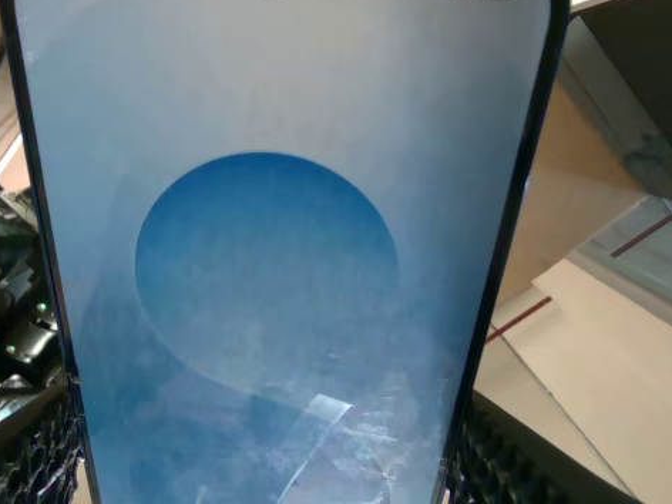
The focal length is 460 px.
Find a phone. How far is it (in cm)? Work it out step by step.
Pixel: (281, 135)
Edge pixels: (44, 247), (507, 247)
Size in pixels = 507 − 44 = 463 px
Actual size ≈ 7.7 cm
Depth = focal length × actual size / size in pixels = 460 × 7.7 / 463 = 7.7 cm
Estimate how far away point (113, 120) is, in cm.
7.0
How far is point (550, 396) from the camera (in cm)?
252.5
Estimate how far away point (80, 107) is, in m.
0.070
